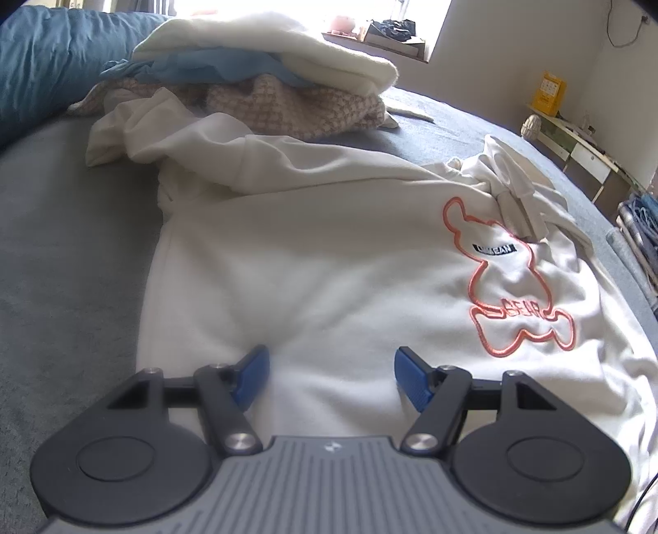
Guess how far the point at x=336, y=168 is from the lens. Approximately 24.2cm.
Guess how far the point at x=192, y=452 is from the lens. Approximately 5.4cm.
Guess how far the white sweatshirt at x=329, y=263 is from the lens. Approximately 21.4cm.
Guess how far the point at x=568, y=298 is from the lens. Approximately 25.4cm.
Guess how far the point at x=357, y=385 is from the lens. Approximately 16.0cm.
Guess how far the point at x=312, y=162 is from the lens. Approximately 24.3cm.
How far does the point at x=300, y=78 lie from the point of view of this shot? Approximately 32.0cm.
